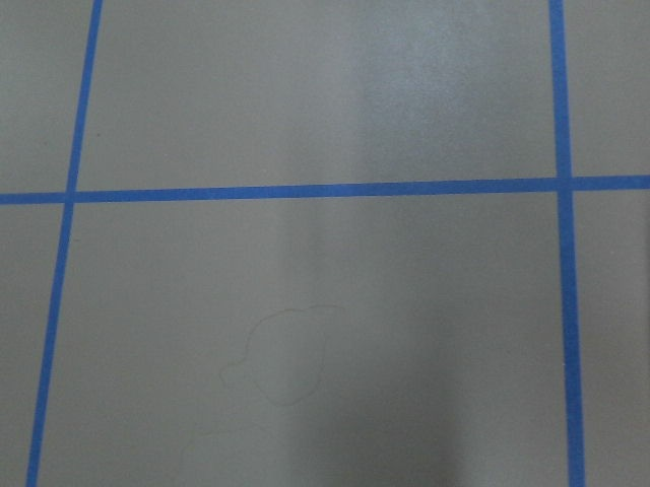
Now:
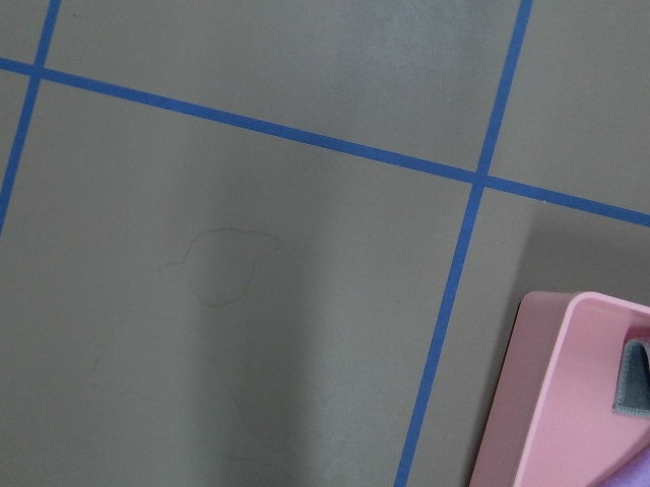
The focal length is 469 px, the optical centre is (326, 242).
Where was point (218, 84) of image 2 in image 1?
[247, 161]
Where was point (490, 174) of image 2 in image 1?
[574, 175]
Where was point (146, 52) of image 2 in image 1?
[171, 149]
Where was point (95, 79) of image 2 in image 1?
[126, 189]
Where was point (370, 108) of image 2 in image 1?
[413, 141]
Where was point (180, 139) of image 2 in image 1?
[218, 226]
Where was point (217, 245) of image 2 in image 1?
[279, 331]
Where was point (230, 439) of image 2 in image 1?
out of view
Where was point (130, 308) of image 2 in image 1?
[196, 427]
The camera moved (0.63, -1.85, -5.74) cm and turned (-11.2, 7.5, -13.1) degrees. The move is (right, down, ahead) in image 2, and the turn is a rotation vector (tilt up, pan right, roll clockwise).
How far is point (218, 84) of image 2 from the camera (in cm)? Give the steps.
In image 1: (247, 161)
Lens distortion: small
Without the rotation = (247, 161) rotated by (11.2, -7.5, 13.1) degrees = (209, 34)
Shift in y = 34 - 84 = -50 px
Pixels from centre = 34 - 242 = -208 px
Depth = (focal length * move down - pixels from centre * move ahead) / shift = (469 * (-1.85) - (-208) * (-5.74)) / (-50) = (-867.65 - 1193.92) / (-50) = -2061.57 / (-50) = 41.2 cm
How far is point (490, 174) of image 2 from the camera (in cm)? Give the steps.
In image 1: (574, 175)
Lens distortion: small
Without the rotation = (574, 175) rotated by (11.2, -7.5, 13.1) degrees = (526, 136)
Shift in y = 136 - 174 = -38 px
Pixels from centre = 136 - 242 = -106 px
Depth = (focal length * move down - pixels from centre * move ahead) / shift = (469 * (-1.85) - (-106) * (-5.74)) / (-38) = (-867.65 - 608.44) / (-38) = -1476.09 / (-38) = 38.8 cm
